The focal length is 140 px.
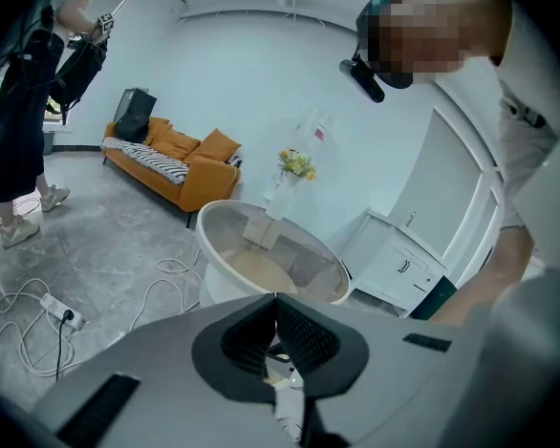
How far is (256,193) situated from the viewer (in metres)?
1.470

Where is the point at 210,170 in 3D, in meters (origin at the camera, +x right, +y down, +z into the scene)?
(-0.498, -0.387, 0.941)

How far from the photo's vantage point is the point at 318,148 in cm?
112.6

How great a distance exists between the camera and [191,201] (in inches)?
36.39

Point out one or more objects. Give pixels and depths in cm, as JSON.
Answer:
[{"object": "orange sofa", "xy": [206, 181], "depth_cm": 97.1}]

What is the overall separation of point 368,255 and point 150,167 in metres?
1.893

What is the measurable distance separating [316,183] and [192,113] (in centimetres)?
167.6

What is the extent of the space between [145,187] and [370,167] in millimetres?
2299

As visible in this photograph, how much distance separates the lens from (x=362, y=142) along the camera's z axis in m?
1.200

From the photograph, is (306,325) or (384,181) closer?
(306,325)

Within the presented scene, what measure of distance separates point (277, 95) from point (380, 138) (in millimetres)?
1128

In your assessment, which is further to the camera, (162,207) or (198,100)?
(198,100)

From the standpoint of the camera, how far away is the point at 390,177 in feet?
4.096

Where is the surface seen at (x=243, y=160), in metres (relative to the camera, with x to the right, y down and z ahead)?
(-0.378, -0.655, 1.393)

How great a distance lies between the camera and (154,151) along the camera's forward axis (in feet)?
3.539

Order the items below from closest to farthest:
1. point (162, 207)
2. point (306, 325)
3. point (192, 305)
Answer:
point (306, 325) → point (192, 305) → point (162, 207)

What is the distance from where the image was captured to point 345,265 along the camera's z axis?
139.7cm

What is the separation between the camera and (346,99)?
1.096 metres
